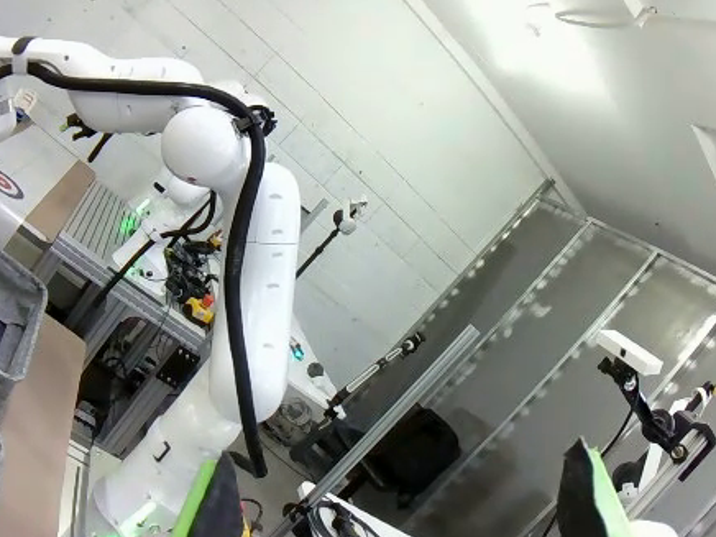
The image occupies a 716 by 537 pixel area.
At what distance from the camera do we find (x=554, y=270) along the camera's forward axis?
370.2 cm

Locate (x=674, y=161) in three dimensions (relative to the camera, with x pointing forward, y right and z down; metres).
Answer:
(2.617, 1.541, -0.546)

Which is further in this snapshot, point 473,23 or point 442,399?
point 442,399

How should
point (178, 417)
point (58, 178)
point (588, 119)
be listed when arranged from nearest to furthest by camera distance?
1. point (178, 417)
2. point (58, 178)
3. point (588, 119)

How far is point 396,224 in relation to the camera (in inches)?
154.23

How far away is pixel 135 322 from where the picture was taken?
270.0 cm

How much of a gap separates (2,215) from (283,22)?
2222 millimetres

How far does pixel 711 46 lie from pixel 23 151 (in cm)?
258.1

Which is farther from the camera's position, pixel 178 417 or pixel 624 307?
pixel 624 307

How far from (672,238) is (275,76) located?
2.53 metres

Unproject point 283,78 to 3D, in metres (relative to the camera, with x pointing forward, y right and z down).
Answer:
(3.380, -0.438, -1.124)

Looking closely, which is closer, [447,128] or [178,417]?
[178,417]

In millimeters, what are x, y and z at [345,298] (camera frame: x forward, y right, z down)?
(4000, -82, 197)

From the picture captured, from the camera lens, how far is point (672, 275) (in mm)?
2983

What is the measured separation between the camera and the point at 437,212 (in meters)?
3.98

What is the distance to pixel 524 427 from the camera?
10.334ft

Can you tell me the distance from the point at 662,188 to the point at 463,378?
5.572ft

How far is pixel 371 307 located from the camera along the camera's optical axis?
407.8 cm

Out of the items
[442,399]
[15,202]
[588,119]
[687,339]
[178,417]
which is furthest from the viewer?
[442,399]

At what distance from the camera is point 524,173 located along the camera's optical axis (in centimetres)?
407.1

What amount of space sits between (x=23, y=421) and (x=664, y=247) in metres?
3.59

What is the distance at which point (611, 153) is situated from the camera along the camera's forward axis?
3115 mm

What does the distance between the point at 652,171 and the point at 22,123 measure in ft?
10.06
